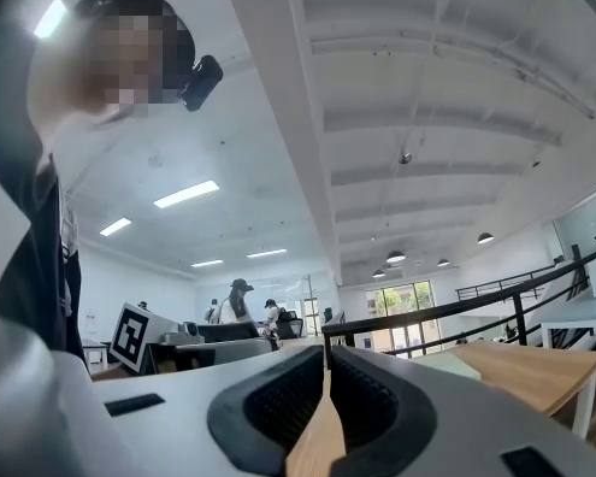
The point at (x=353, y=169) — depth? Use meters.
3.69
The point at (x=400, y=199) is it farther from camera than the point at (x=285, y=289)?
no
what is distance between the point at (x=462, y=202) and the point at (x=285, y=289)
Use meters.
6.66
